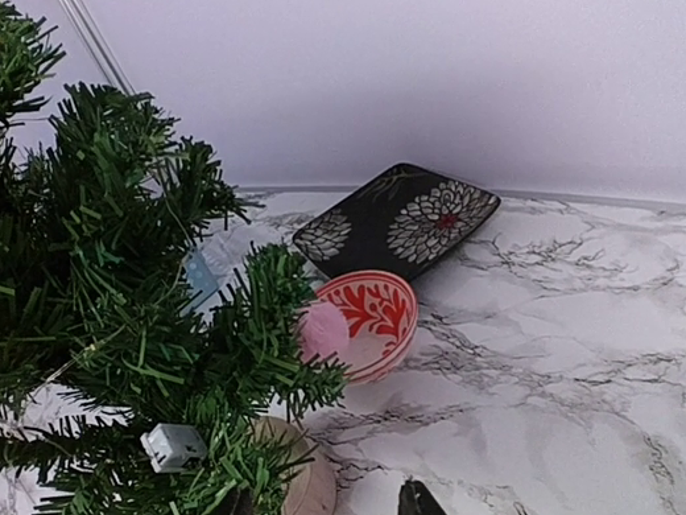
> Next: the spot at pixel (281, 12) or the spot at pixel (331, 510), which is closer to the camera?
The spot at pixel (331, 510).
> Not the pixel distance, the real one: how far is the spot at pixel (331, 510) from the spot at pixel (401, 410)?
9.9 centimeters.
> Relative to the camera, is the spot at pixel (209, 82) nearer than the spot at pixel (508, 423)?
Nope.
